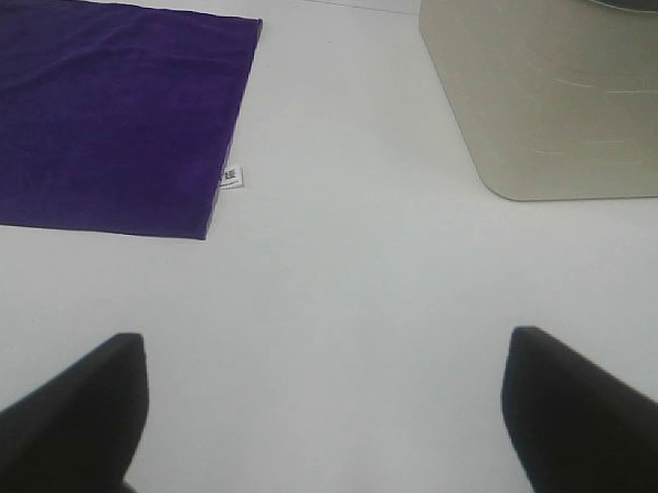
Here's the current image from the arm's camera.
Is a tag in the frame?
Yes.
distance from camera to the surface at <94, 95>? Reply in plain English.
In camera coordinates, the surface at <94, 95> has a depth of 20.6 inches.
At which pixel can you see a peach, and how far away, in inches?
There isn't a peach in this view.
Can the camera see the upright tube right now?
No.
